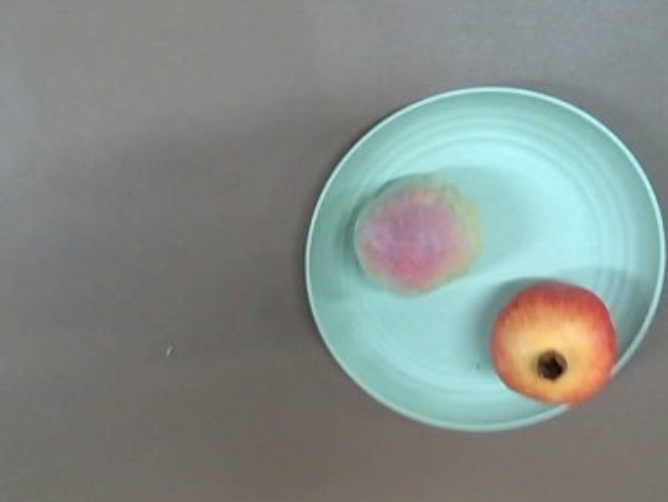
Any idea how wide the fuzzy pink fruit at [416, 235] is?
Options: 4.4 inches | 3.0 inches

3.0 inches

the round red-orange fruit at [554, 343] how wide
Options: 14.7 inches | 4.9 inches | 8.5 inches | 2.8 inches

2.8 inches

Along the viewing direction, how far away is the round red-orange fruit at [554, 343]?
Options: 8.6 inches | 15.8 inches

15.8 inches

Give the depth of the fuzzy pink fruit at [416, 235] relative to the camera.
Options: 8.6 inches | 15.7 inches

15.7 inches

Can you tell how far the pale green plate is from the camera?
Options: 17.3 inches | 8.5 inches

17.3 inches

